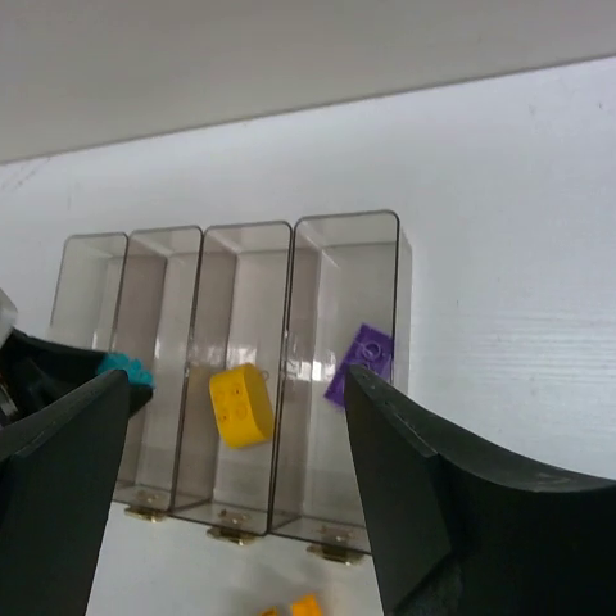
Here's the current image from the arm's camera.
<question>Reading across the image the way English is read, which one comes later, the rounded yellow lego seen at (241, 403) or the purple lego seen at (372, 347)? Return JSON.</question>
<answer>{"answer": "the purple lego"}</answer>
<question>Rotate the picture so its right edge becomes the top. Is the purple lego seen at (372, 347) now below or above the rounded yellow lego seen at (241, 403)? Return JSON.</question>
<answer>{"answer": "above"}</answer>
